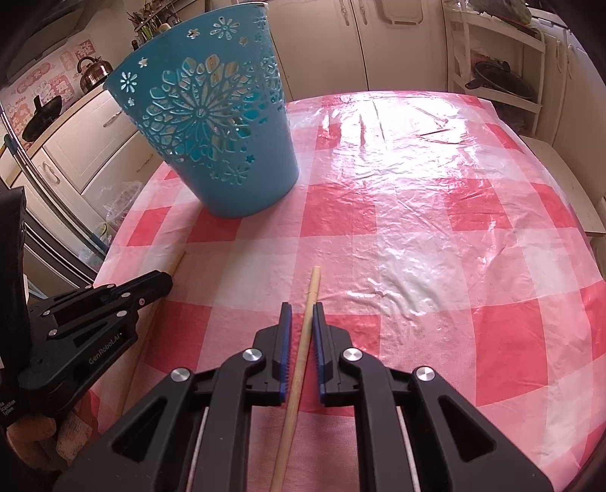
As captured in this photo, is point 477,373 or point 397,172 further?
point 397,172

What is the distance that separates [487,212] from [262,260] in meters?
0.18

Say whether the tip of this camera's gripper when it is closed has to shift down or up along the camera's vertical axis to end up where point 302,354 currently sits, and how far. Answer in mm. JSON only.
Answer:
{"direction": "down", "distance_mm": 19}

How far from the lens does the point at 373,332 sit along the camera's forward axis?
0.386 feet

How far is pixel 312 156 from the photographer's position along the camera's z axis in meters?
0.22

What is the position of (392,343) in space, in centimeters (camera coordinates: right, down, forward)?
(4.7, 4.8, 11.1)

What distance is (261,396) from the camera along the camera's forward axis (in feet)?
0.21

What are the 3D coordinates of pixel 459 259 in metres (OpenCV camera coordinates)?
(0.100, 0.004, 0.124)

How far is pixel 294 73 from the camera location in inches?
32.93

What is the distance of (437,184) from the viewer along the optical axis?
0.533 ft

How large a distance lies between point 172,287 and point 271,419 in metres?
0.13

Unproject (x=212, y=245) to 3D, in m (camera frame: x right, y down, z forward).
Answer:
(-0.077, -0.007, 0.186)

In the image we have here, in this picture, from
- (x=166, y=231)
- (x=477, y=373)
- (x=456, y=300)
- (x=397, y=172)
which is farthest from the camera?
(x=166, y=231)

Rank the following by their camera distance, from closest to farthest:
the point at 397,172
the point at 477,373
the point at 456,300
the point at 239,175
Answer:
the point at 477,373, the point at 456,300, the point at 239,175, the point at 397,172

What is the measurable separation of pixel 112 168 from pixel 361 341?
1.27 meters

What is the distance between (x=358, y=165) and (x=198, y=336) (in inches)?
7.53

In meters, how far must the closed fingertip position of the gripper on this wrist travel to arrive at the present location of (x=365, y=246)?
0.06

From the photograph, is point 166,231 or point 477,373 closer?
point 477,373

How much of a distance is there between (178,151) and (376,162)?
16.5cm

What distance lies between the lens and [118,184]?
2.536 ft

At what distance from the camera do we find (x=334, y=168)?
0.20 metres

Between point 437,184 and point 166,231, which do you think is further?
point 166,231

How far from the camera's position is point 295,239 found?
0.550 feet

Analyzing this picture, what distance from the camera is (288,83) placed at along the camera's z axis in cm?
89.0

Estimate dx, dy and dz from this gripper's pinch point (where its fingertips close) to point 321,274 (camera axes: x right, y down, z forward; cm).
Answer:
(1.0, -2.3, 1.7)

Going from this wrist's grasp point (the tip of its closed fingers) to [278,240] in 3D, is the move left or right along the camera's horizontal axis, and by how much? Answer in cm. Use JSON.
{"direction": "left", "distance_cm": 1.9}

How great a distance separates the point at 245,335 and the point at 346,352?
0.08m
